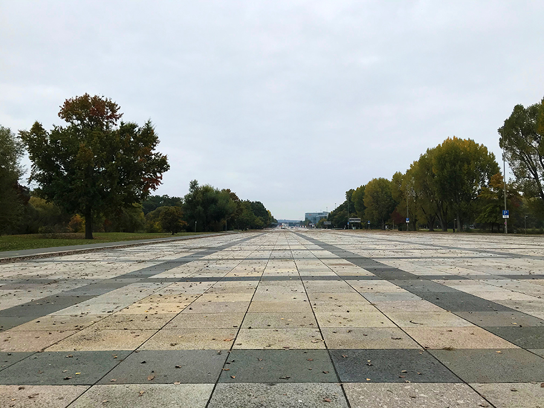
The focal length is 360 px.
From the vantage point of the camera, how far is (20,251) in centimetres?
2117

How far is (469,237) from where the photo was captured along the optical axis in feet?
133

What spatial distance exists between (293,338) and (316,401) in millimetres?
1757

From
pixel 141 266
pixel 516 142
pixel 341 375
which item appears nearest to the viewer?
pixel 341 375

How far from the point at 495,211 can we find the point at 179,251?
170 ft

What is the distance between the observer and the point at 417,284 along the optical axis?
9352 millimetres

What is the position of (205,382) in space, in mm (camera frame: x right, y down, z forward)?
(-674, 1823, 3682)

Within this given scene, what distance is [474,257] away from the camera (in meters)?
16.3

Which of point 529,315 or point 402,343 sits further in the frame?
point 529,315

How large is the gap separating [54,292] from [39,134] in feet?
110

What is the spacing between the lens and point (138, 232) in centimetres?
7275

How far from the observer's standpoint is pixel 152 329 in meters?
5.66

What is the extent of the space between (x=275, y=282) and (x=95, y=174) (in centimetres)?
3254

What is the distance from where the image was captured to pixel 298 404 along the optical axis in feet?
10.5

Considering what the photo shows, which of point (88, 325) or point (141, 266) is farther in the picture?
point (141, 266)

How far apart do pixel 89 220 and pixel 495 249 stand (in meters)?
36.5

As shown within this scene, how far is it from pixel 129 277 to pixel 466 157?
61952mm

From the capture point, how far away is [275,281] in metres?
10.1

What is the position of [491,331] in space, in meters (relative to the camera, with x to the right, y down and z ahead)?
(3.23, 1.88, 5.32)

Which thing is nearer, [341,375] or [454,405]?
[454,405]

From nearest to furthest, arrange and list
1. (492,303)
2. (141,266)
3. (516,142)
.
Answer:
(492,303) → (141,266) → (516,142)

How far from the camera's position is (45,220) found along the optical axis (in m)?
60.1

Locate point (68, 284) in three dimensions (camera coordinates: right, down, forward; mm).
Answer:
(-5752, 2267, 10188)
